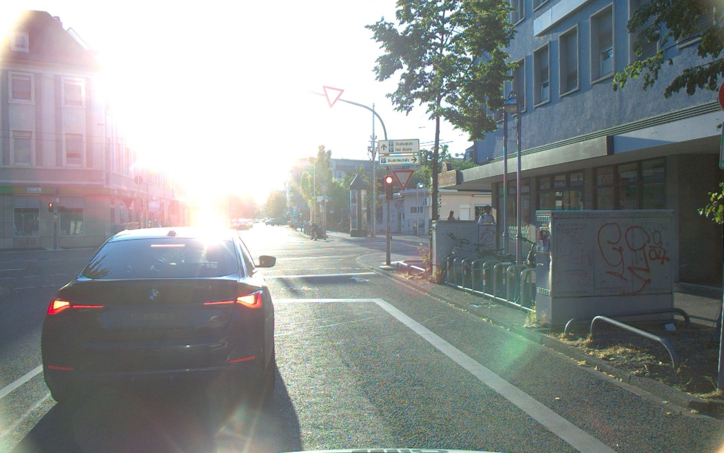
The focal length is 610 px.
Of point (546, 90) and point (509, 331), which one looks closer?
point (509, 331)

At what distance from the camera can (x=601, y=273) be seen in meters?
8.95

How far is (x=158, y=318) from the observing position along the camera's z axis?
4.45 m

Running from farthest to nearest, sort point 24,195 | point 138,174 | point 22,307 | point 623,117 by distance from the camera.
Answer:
point 138,174 → point 24,195 → point 623,117 → point 22,307

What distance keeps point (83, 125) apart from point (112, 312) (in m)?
39.8

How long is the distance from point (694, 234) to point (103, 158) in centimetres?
3704

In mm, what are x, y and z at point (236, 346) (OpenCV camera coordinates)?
(-986, 882, 4558)

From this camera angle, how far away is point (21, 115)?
3797cm

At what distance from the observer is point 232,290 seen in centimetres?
458

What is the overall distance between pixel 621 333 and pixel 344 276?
34.4 feet

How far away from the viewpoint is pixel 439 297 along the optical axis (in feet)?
42.9

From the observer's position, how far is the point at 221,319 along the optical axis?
4.64m

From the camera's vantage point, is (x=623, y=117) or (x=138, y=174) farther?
(x=138, y=174)

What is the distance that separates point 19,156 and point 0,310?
102 feet

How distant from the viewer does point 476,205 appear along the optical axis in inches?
2347

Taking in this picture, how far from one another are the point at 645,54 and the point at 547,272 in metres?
3.39

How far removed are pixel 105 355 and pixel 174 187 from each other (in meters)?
71.7

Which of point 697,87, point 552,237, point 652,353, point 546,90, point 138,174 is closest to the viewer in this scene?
point 652,353

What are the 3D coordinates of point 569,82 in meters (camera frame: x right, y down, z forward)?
(6.14, -4.09, 18.56)

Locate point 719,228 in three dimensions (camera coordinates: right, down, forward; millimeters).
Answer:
(7836, 120, 13583)

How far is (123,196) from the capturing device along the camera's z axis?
4400 cm

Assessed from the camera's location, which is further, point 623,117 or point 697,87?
point 623,117

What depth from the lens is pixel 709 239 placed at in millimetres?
13562
